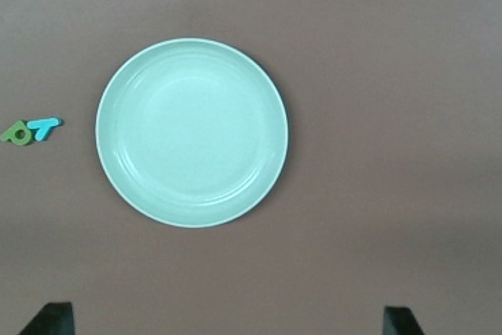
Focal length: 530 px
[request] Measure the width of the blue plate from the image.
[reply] about 198 mm
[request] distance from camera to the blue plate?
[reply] about 559 mm
